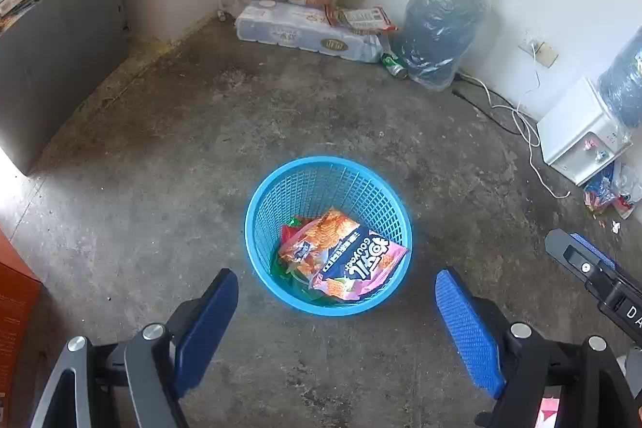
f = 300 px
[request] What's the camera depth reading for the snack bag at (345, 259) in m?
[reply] 0.449 m
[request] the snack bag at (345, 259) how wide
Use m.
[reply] 0.122 m
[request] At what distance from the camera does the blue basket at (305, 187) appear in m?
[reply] 0.518 m
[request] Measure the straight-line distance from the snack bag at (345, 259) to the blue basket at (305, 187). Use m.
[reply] 0.148 m
